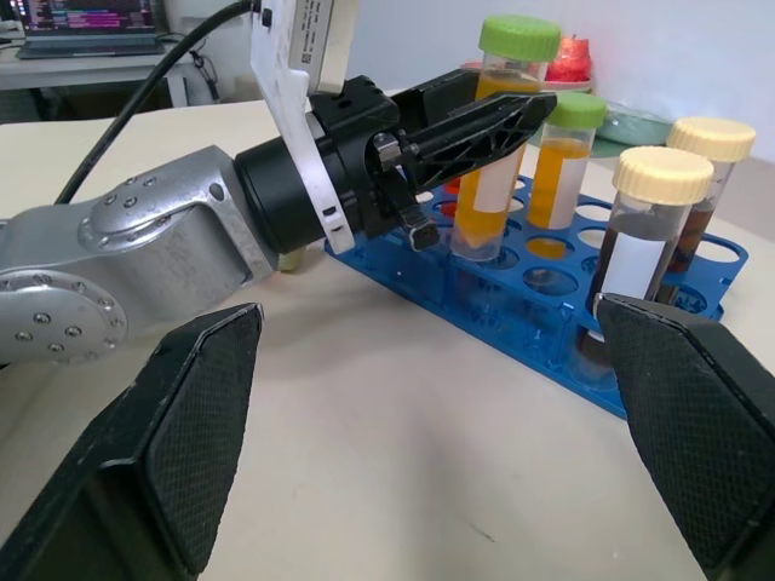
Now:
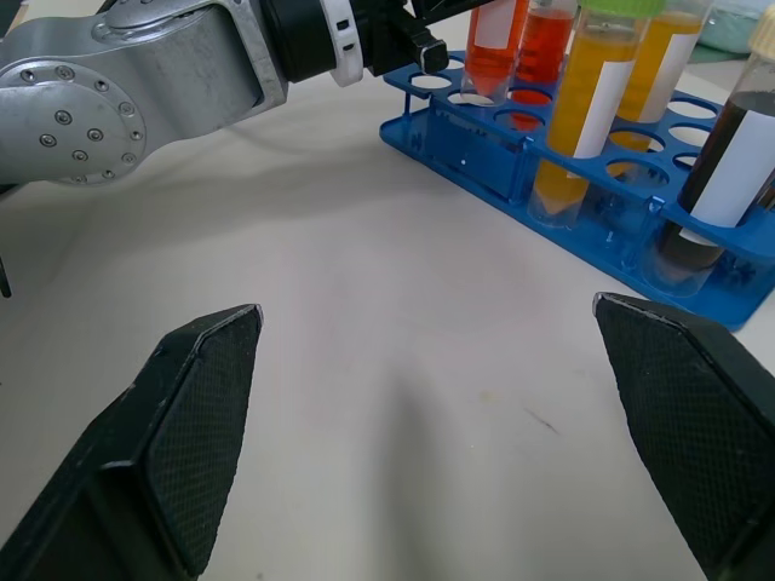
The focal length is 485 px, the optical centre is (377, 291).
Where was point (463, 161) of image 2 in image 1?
[399, 272]
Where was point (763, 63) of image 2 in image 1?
[627, 197]
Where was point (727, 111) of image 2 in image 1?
[607, 232]
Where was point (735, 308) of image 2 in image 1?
hidden
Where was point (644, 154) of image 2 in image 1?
[556, 260]
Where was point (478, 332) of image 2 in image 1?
[420, 443]
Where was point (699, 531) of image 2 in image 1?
on the gripper
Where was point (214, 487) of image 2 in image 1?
on the gripper
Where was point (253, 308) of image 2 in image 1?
on the gripper
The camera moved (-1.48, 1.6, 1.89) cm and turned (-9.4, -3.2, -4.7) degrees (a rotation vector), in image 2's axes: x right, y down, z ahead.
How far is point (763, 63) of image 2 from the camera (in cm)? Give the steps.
Same point in image 1: (627, 197)
Lens distortion: small
Without the rotation = (627, 197) rotated by (9.4, 3.2, 4.7) degrees = (685, 131)
Disparity in x = 685 - 763 = -78 px
Pixels from centre = 685 - 377 = 308 px
Depth = (focal length * move right - pixels from centre * move ahead) / disparity = (485 * (-1.48) - 308 * 1.89) / (-78) = (-717.8 - 582.12) / (-78) = -1299.92 / (-78) = 16.7 cm
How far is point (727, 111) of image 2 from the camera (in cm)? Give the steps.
Same point in image 1: (607, 232)
Lens distortion: small
Without the rotation = (607, 232) rotated by (9.4, 3.2, 4.7) degrees = (657, 168)
Disparity in x = 657 - 727 = -70 px
Pixels from centre = 657 - 377 = 280 px
Depth = (focal length * move right - pixels from centre * move ahead) / disparity = (485 * (-1.48) - 280 * 1.89) / (-70) = (-717.8 - 529.2) / (-70) = -1247 / (-70) = 17.8 cm
